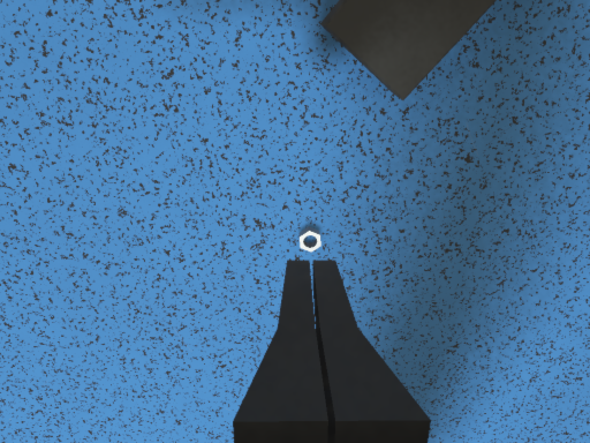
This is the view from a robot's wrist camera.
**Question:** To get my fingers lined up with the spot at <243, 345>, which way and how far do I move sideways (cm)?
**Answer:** That's 3.0 centimetres left.

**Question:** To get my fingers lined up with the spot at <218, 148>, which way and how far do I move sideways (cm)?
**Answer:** That's 3.7 centimetres left.

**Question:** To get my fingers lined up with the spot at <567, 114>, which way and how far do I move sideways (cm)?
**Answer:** That's 11.4 centimetres right.

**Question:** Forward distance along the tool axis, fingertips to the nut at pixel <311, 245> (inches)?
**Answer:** About 3.7 inches, forward only.

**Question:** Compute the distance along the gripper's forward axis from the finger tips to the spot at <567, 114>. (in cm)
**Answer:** Roughly 10.0 centimetres ahead of the tips.

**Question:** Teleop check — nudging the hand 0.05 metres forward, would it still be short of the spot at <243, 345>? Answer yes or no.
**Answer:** yes

